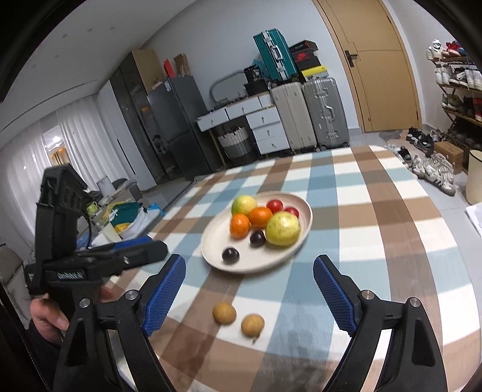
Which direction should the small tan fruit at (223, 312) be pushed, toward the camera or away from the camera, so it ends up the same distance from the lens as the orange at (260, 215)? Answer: away from the camera
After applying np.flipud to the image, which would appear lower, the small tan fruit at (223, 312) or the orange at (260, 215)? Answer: the orange
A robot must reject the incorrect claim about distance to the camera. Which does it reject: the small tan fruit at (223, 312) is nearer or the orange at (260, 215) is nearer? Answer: the orange is nearer
